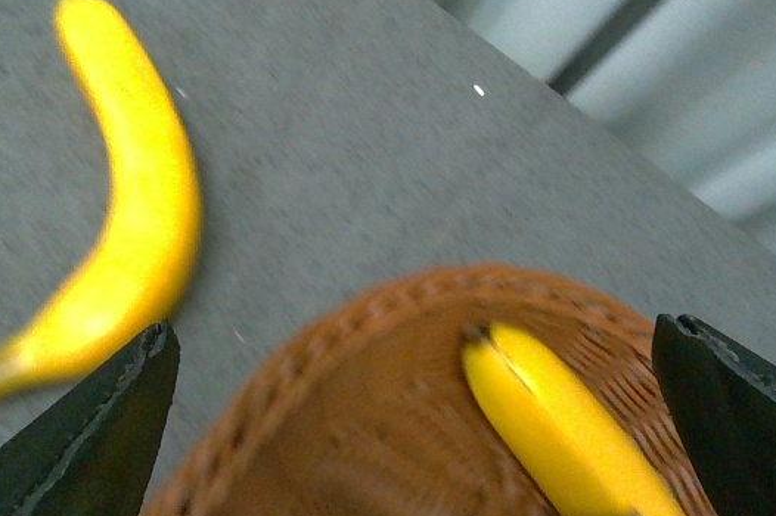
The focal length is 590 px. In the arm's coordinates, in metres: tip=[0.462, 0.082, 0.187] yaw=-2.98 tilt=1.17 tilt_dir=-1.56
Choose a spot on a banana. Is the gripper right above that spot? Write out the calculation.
Banana: at (577, 453)
Where the gripper would land: (263, 452)
Error right in the image ≈ 0.127 m
Error up in the image ≈ 0.014 m
Image right, in the arm's axes = (cos(yaw), sin(yaw)) = (cos(-2.98), sin(-2.98)) = (-0.987, -0.161)
Image up, in the arm's axes = (-sin(yaw), cos(yaw)) = (0.161, -0.987)
Move = error right * image right + error up * image up = 0.127 * (-0.987, -0.161) + 0.014 * (0.161, -0.987) = (-0.123, -0.034) m
Goal = tip + move = (0.462, 0.082) + (-0.123, -0.034) = (0.339, 0.048) m
Length of the move = sqrt((-0.123)^2 + (-0.034)^2) = 0.128 m
Lined up (within 0.02 m)? 0.128 >= 0.02, so no
